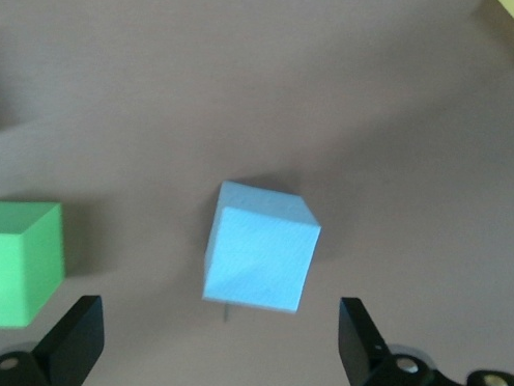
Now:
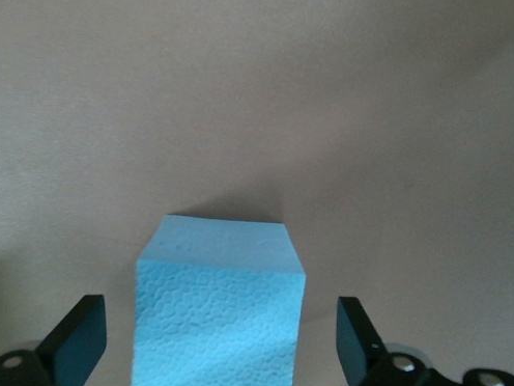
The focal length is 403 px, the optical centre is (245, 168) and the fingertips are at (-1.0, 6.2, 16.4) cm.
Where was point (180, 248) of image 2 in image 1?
[244, 203]
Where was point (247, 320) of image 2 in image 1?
[282, 250]
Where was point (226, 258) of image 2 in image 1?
[272, 213]
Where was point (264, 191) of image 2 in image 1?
[290, 170]
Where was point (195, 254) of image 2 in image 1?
[254, 208]
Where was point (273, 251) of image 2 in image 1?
[299, 212]
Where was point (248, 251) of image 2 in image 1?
[284, 210]
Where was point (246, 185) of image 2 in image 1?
[278, 163]
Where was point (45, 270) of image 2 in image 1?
[134, 207]
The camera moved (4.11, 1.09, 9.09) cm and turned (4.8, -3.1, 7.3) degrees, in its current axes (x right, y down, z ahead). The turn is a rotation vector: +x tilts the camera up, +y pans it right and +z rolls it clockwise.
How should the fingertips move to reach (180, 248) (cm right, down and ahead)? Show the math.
Match in image 1: (244, 203)
Lens distortion: small
Corrected for the turn = (244, 203) rotated by (-4.8, 3.1, -7.3) degrees = (273, 236)
Disparity in x = 273 - 180 = 93 px
Pixels from centre = 273 - 245 = 28 px
Depth = (focal length * move right - pixels from centre * move ahead) / disparity = (403 * 4.11 - 28 * 9.09) / 93 = (1656.33 - 254.52) / 93 = 1401.81 / 93 = 15.1 cm
Right of the camera = (x - centre x) * depth / focal length = (180 - 245) * 15.1 / 403 = -2.4 cm
Down from the camera = (y - centre y) * depth / focal length = (248 - 168) * 15.1 / 403 = 3.0 cm
From the fingertips = (right, down, depth) - fingertips = (-2.4, 3.0, 15.1) - (-1.0, 6.2, 16.4) = (-1.4, -3.2, -1.3) cm
Would closing now pinch that exact spot? no
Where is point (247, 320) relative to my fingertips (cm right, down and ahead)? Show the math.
Match in image 1: (282, 250)
Lens distortion: small
Corrected for the turn = (282, 250) rotated by (-4.8, 3.1, -7.3) degrees = (318, 280)
Disparity in x = 318 - 247 = 71 px
Pixels from centre = 318 - 245 = 73 px
Depth = (focal length * move right - pixels from centre * move ahead) / disparity = (403 * 4.11 - 73 * 9.09) / 71 = (1656.33 - 663.57) / 71 = 992.76 / 71 = 14.0 cm
Right of the camera = (x - centre x) * depth / focal length = (247 - 245) * 14.0 / 403 = 0.1 cm
Down from the camera = (y - centre y) * depth / focal length = (320 - 168) * 14.0 / 403 = 5.3 cm
From the fingertips = (right, down, depth) - fingertips = (0.1, 5.3, 14.0) - (-1.0, 6.2, 16.4) = (1.1, -0.9, -2.4) cm
Would closing now pinch that exact spot? maybe
